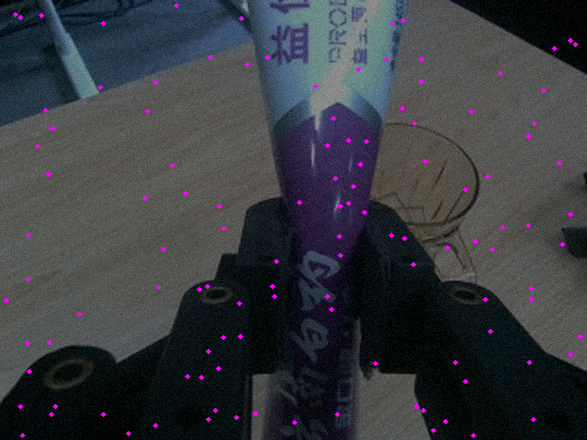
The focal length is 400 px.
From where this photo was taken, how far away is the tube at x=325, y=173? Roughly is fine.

9 cm

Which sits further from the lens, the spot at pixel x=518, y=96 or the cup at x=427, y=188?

The spot at pixel x=518, y=96

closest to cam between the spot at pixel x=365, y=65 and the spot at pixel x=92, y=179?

The spot at pixel x=365, y=65

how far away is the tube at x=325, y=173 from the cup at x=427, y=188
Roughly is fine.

21 cm

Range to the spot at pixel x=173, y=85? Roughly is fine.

42 cm

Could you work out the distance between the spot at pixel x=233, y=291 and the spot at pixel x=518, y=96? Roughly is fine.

45 cm

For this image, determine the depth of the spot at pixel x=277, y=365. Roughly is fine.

8 cm

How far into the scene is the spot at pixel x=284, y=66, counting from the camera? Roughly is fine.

8 cm

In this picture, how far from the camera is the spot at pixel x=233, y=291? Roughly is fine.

7 cm

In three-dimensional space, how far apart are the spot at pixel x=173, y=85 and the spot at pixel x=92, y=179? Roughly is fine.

14 cm

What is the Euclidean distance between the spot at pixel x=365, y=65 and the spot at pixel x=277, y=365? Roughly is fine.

6 cm

